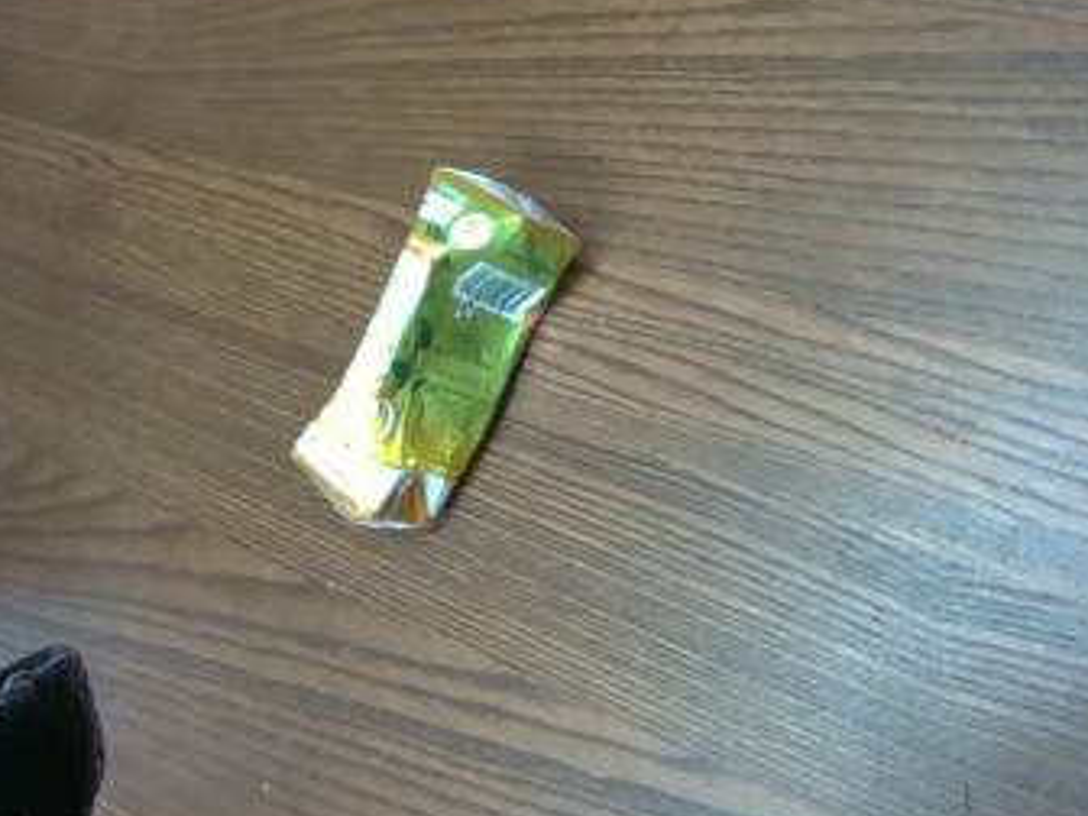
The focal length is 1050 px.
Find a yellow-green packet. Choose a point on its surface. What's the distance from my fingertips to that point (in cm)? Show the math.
Where the fingertips would meet: at (597, 707), depth ≈ 9.5 cm
Yellow-green packet: at (390, 442), depth ≈ 38.6 cm
Ahead = object depth − fingertip depth = 38.6 − 9.5 = 29.1 cm
Right of the fingertips ≈ -7.6 cm
Down from the fingertips ≈ 0.9 cm
Distance = √(ahead² + right² + down²) = √(29.1² + (-7.6)² + 0.9²) = 30.1 cm
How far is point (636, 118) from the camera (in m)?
0.438
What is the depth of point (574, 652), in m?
0.389
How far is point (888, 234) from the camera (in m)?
0.383
